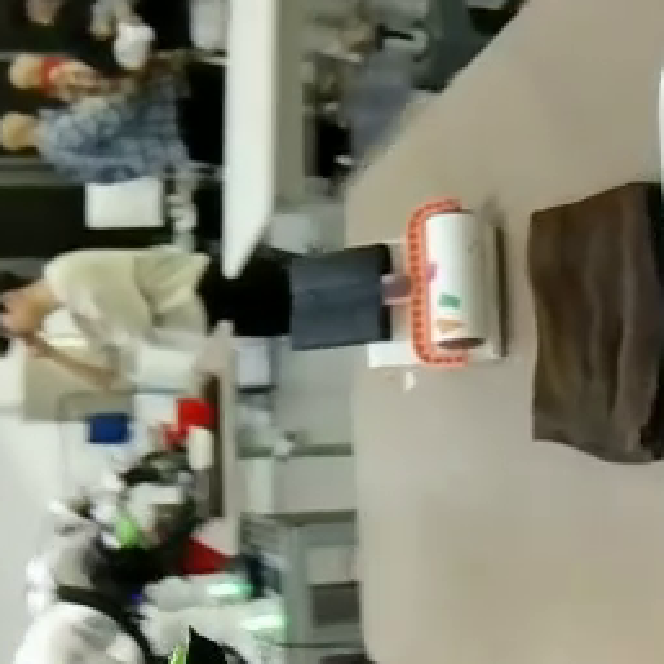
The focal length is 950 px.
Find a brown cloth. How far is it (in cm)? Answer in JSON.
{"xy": [598, 246], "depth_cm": 58.9}
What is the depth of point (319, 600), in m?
2.518
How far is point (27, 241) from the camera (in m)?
5.360
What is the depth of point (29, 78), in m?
4.503
